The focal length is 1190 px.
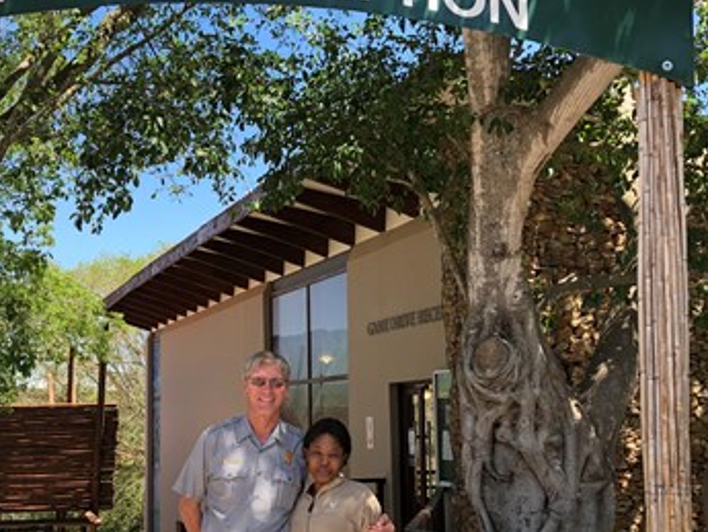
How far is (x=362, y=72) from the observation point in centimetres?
953

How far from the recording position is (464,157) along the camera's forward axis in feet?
31.1

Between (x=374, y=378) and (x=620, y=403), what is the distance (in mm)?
6412

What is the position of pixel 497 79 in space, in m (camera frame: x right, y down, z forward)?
(0.84, -1.09, 7.09)

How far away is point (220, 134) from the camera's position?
34.1 ft

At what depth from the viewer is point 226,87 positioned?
981cm

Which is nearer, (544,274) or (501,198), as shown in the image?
(501,198)

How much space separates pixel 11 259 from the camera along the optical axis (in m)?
13.3

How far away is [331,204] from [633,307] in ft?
21.1

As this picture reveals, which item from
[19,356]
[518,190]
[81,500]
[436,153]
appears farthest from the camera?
[81,500]

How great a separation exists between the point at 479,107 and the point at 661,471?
2.73 metres

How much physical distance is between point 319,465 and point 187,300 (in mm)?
18425

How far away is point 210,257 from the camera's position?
18625 mm

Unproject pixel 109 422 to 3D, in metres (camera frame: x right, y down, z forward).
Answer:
(-3.42, 2.18, 16.40)

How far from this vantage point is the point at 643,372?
5.33 m

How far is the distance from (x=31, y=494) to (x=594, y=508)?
32.8ft

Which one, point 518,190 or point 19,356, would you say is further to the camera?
point 19,356

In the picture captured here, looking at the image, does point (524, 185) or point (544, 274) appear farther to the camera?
point (544, 274)

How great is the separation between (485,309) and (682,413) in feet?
6.94

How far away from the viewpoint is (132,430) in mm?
36029

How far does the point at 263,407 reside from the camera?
16.1 ft

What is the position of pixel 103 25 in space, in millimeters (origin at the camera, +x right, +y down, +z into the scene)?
(-2083, -1994, 9895)

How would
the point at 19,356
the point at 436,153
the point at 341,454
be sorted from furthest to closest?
1. the point at 19,356
2. the point at 436,153
3. the point at 341,454
